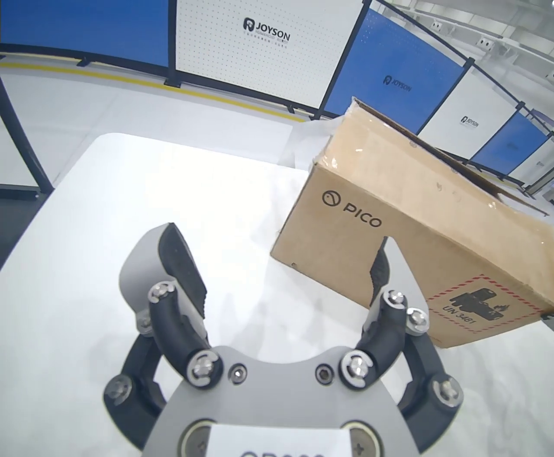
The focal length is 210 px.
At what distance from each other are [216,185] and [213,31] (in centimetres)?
205.1

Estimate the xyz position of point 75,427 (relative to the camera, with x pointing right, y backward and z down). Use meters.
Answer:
(-0.171, -0.146, 0.164)

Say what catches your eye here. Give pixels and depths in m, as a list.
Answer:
- box (389, 208): 0.190 m
- red-framed label (476, 306): 0.233 m

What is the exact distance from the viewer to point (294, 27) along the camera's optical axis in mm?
1683

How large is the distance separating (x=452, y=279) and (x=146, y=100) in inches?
83.75

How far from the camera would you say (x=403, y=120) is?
256.7 cm

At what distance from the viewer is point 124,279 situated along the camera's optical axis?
76mm

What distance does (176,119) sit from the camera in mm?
1535

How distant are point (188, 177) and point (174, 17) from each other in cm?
203.6

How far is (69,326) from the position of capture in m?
0.187

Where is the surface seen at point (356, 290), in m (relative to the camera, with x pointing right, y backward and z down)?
(0.103, -0.287, 0.086)

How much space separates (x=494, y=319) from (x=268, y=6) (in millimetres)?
2327

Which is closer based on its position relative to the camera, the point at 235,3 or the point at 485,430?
the point at 485,430

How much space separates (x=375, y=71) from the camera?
2054 mm

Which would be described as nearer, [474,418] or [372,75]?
[474,418]

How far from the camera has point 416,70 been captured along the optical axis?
208.0 centimetres

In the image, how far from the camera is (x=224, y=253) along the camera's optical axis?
287mm

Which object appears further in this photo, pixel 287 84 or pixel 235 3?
pixel 287 84
